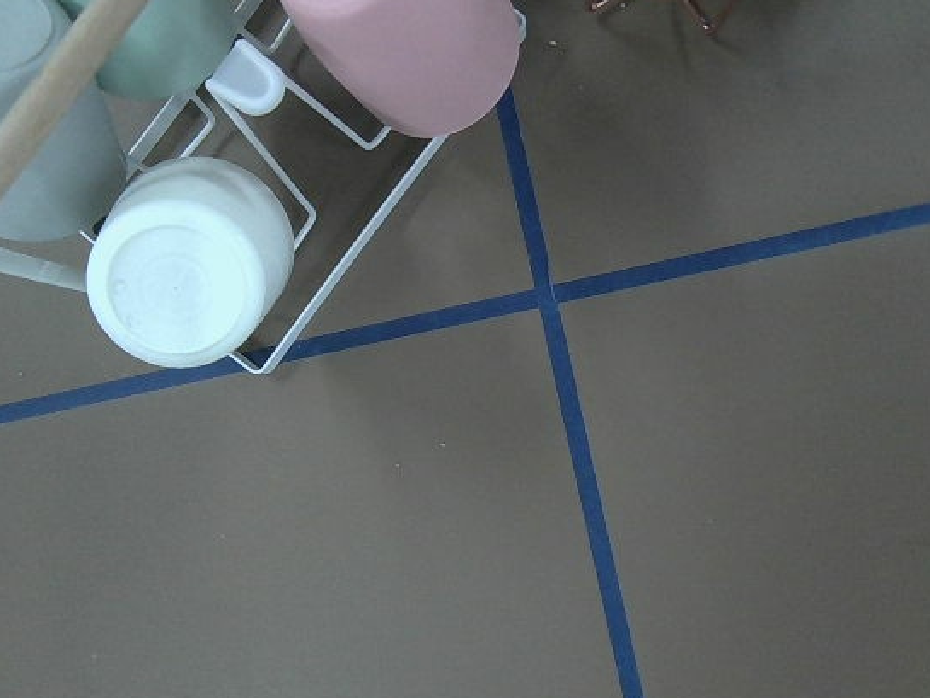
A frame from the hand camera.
true width of the white cup near 195,248 - 5.8 centimetres.
range to the white cup near 195,248 - 25.7 centimetres.
